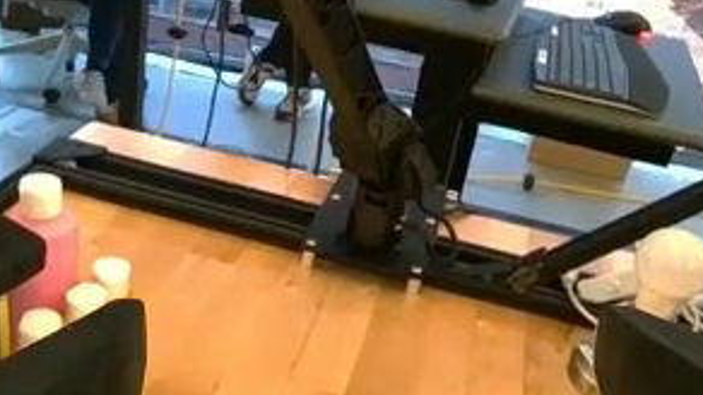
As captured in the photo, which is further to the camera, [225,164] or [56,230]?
[225,164]

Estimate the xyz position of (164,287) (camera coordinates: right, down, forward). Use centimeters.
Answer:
(-17.1, 8.2, 70.0)

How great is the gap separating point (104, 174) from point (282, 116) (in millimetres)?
2429

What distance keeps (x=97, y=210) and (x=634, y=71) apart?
35.81 inches

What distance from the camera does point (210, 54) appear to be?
11.325 ft

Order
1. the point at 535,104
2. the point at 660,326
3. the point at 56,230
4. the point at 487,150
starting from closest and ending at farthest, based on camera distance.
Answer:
1. the point at 660,326
2. the point at 56,230
3. the point at 535,104
4. the point at 487,150

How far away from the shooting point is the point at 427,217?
0.84 metres

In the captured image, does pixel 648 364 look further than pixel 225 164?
No

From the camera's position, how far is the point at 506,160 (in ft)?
10.56

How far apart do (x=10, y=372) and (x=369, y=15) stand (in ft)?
3.66

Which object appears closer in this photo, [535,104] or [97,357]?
[97,357]

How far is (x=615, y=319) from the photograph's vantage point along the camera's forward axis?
0.345ft

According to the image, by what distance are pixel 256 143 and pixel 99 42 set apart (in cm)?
72.3

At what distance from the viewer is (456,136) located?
48.70 inches

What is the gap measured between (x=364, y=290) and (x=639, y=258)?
249mm

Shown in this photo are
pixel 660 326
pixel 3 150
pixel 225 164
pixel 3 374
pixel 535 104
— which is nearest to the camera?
pixel 3 374

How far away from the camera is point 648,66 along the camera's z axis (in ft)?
4.44

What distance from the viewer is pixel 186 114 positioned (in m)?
3.09

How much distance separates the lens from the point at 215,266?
0.75m

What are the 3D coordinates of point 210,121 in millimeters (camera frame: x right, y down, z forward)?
(-569, -303, 3092)

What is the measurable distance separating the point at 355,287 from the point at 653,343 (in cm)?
66.6

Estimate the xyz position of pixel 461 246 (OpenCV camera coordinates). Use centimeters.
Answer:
(11.3, 5.2, 82.8)

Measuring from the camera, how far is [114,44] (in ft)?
7.87
